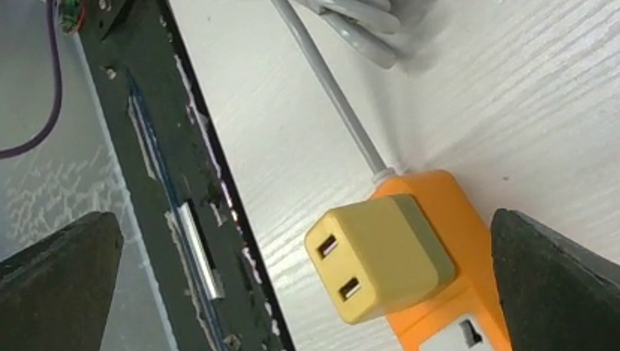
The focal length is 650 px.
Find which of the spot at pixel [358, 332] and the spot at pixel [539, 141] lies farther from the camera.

spot at pixel [358, 332]

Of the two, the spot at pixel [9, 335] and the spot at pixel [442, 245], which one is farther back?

spot at pixel [442, 245]

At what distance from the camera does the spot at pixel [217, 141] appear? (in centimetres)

42.6

